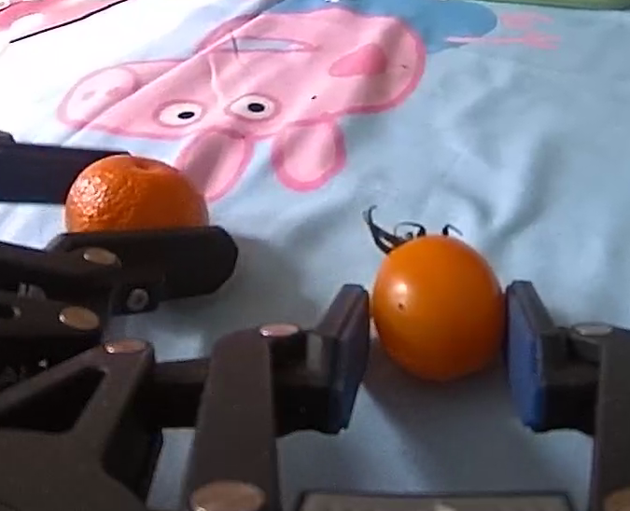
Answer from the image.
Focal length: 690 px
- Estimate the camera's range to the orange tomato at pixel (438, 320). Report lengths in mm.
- about 122 millimetres
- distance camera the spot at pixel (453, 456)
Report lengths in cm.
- about 12.6 centimetres
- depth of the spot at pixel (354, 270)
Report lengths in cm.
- about 18.4 centimetres
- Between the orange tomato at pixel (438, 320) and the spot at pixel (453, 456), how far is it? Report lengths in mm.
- about 27 millimetres
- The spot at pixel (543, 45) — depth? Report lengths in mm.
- about 285 millimetres
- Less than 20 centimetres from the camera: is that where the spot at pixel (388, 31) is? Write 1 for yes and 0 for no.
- 0
